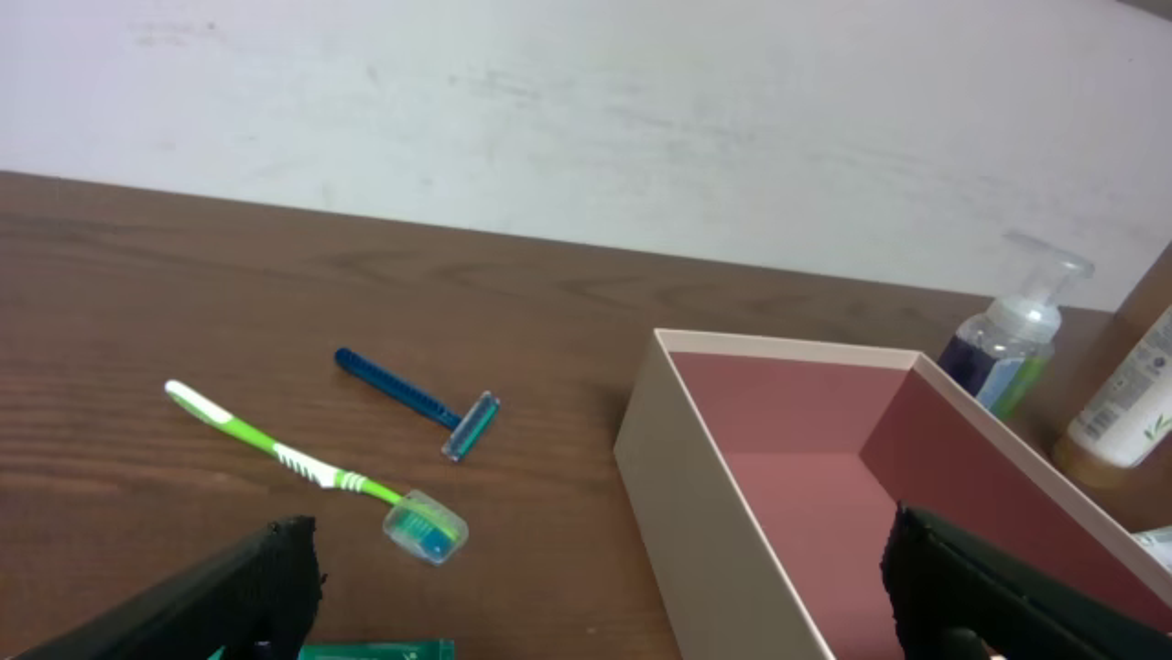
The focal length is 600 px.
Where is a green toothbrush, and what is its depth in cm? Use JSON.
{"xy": [425, 528], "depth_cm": 28.7}
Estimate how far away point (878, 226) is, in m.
0.710
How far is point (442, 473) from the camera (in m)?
0.332
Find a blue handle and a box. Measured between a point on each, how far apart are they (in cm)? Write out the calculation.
Blue handle: pixel (359, 367), depth ≈ 37.9 cm
Box: pixel (782, 433), depth ≈ 40.8 cm
Gap in the image plane ≈ 28.3 cm
Depth gap = 40.8 - 37.9 = 2.9 cm
Total distance = sqrt(gap in the image plane^2 + depth gap^2) = sqrt(28.3^2 + 2.9^2) = 28.4 cm
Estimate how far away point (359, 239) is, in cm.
54.2
